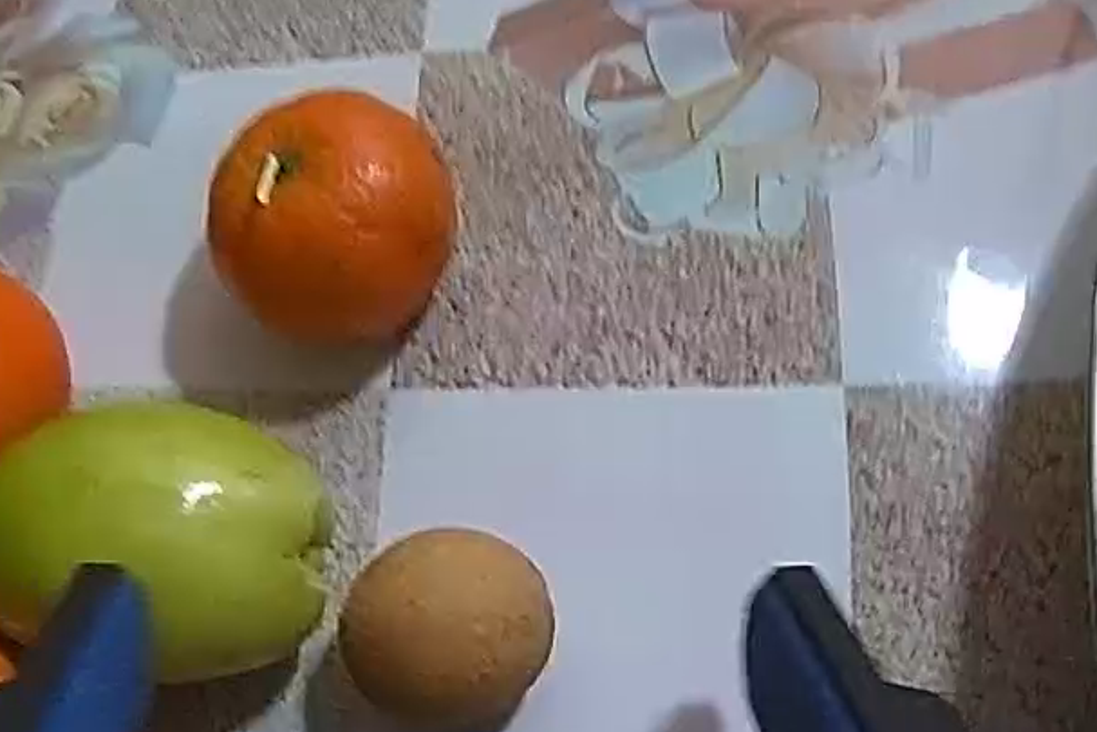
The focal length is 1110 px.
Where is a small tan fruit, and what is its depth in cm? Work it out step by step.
Location: (447, 619)
Edges: (344, 609), (551, 644)
Span in the image = √((551 - 344)² + (644 - 609)²) = 210 px
True span ≈ 2.6 cm
Depth = focal length × true span / span in the image = 1110 × 2.6 / 210 = 13.7 cm
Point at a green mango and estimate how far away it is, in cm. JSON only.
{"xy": [176, 496], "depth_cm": 13.0}
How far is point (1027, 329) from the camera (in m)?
0.146
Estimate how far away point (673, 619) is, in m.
0.142
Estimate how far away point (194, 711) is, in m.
0.151
